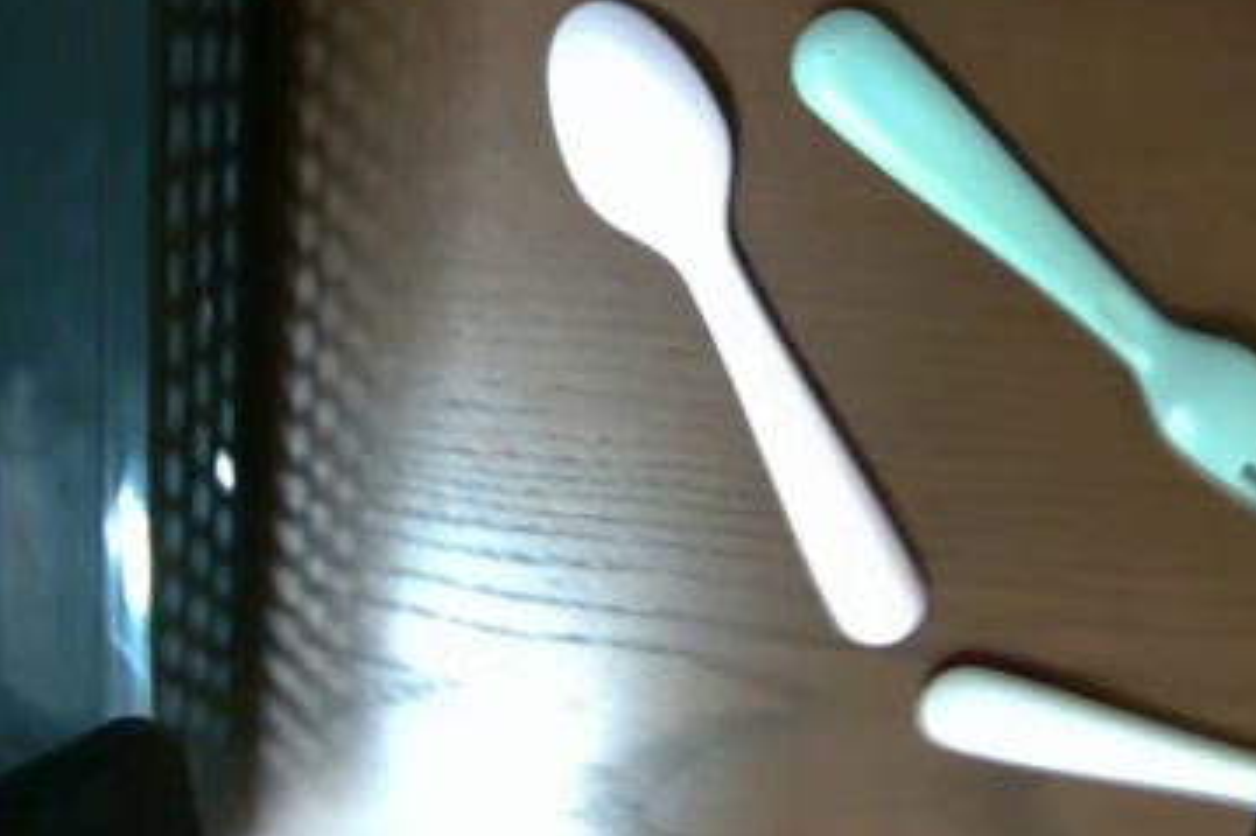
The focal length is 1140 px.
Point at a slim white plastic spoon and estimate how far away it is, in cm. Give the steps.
Pixel: (641, 134)
Edge pixels: (578, 7), (894, 639)
Size in pixels = sqrt((894 - 578)^2 + (639 - 7)^2) = 707 px
True size ≈ 16.3 cm
Depth = focal length * true size / size in pixels = 1140 * 16.3 / 707 = 26.3 cm
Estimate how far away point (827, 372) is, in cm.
26.0
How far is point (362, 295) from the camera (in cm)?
25.3
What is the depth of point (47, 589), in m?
0.268
